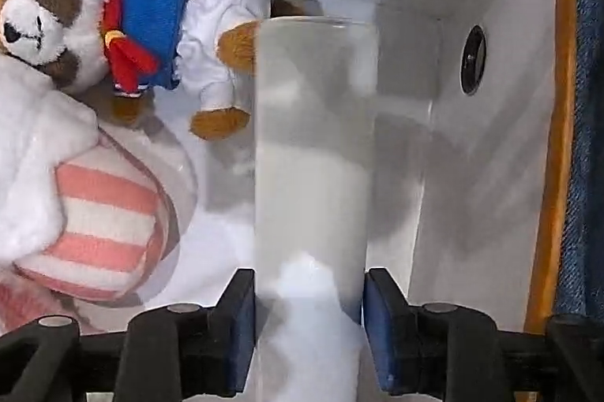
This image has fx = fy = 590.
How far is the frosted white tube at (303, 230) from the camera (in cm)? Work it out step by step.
True span ≈ 2.5 cm
Edge pixels: (254, 229), (367, 233)
Apparent span = √((367 - 254)² + (233 - 229)²) = 113 px
Depth = focal length × true span / apparent span = 590 × 2.5 / 113 = 13.1 cm
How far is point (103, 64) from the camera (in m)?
0.201
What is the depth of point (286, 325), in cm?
12.7
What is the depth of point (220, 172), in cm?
23.2
